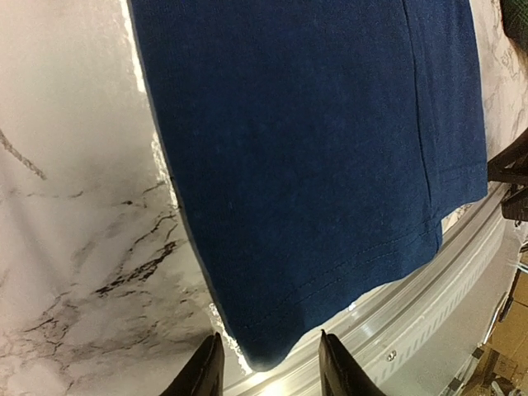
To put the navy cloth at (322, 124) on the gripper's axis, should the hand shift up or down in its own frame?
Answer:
up
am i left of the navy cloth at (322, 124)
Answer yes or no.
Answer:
yes
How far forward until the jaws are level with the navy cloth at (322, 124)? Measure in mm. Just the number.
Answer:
35
